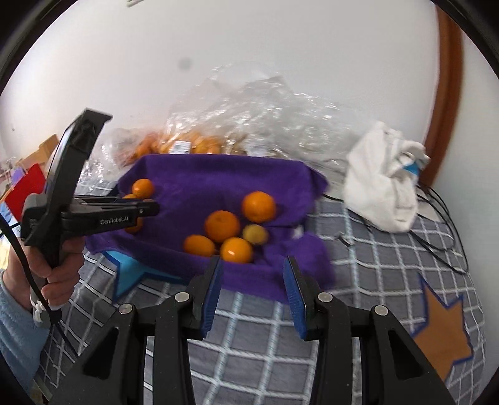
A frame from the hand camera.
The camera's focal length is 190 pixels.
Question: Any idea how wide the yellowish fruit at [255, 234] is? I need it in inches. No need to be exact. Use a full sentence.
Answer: The yellowish fruit at [255, 234] measures 1 inch across.

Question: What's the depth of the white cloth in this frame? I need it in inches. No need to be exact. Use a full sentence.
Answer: Along the camera's viewing axis, the white cloth is 9 inches out.

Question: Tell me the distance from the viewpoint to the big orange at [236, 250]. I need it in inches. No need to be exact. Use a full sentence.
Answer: The big orange at [236, 250] lies at roughly 8 inches from the camera.

